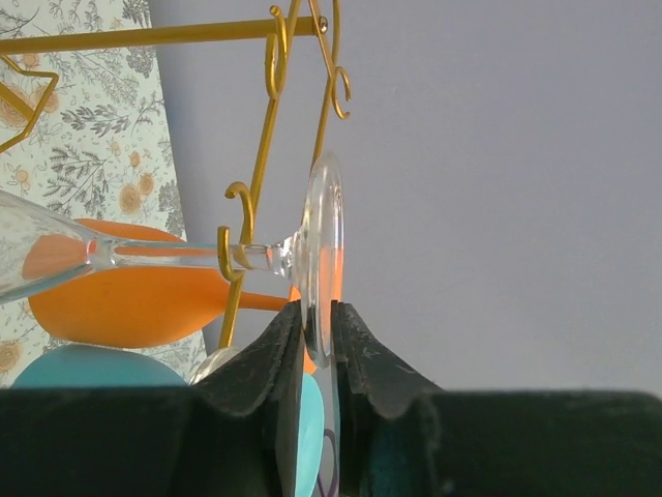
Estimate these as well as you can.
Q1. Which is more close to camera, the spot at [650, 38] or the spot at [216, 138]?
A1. the spot at [650, 38]

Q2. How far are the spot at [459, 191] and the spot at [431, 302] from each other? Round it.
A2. 18 cm

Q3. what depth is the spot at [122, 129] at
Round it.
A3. 57 cm

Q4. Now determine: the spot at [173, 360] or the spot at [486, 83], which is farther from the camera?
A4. the spot at [173, 360]

